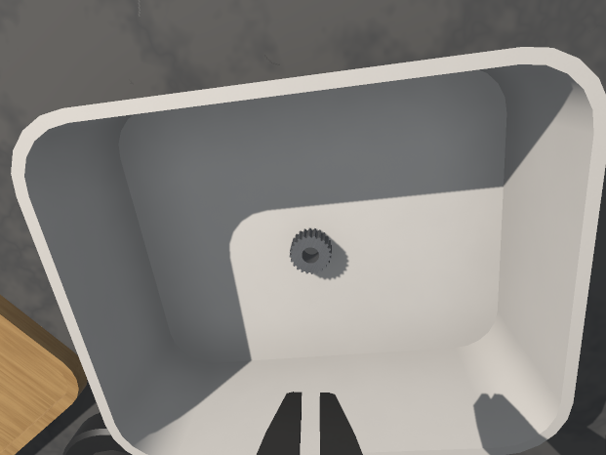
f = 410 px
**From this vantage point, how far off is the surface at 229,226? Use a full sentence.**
The depth at the surface at 229,226 is 245 mm.

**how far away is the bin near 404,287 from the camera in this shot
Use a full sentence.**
The bin near 404,287 is at a depth of 252 mm.

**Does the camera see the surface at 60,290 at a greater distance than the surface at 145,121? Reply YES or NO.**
NO

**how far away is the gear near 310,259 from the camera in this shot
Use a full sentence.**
In this image, the depth of the gear near 310,259 is roughly 241 mm.

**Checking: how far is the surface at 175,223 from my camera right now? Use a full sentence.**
As far as I can tell, the surface at 175,223 is 247 mm from the camera.

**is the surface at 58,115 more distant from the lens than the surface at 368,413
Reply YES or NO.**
NO

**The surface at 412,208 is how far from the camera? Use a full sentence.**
The distance between the camera and the surface at 412,208 comes out to 233 mm.

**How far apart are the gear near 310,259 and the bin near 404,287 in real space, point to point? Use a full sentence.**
As the crow flies, the gear near 310,259 to the bin near 404,287 is 62 mm.

